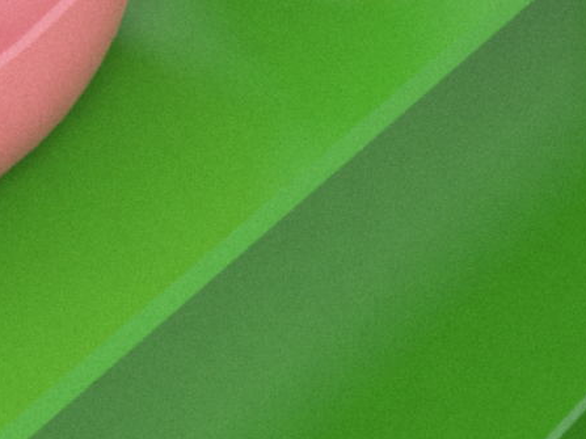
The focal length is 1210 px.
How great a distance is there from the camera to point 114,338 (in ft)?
0.71

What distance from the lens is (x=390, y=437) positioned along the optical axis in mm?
361

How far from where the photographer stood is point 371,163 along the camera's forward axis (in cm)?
44.4

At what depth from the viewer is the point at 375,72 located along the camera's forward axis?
0.798 ft
